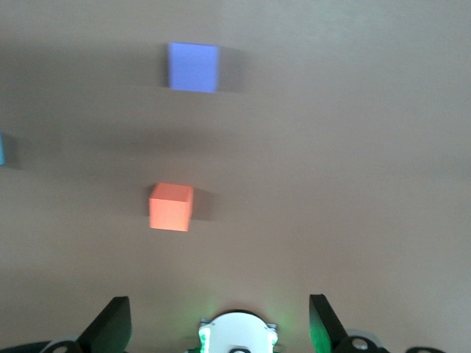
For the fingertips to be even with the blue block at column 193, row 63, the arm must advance 26.7 cm.
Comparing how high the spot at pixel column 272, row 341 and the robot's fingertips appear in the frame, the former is lower.
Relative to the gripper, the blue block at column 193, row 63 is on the left.
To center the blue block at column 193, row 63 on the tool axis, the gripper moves 4.9 cm left and 20.0 cm up.
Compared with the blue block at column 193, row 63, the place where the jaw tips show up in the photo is lower.
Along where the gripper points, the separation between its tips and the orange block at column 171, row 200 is 35.1 cm.
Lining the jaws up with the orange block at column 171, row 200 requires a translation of 10.2 cm left and 0.1 cm up.
